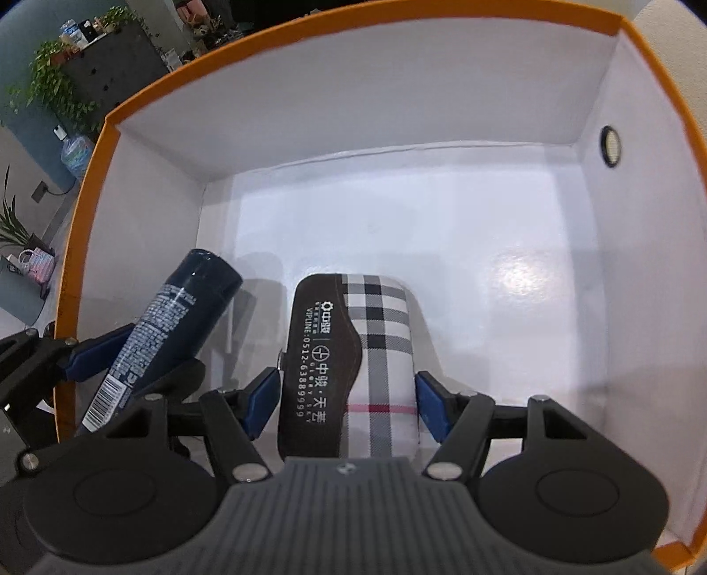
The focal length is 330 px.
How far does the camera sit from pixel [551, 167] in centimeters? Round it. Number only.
18
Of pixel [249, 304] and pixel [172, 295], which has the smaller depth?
pixel [172, 295]
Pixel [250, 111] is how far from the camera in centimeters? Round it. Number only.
17
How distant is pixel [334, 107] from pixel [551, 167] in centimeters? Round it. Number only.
14
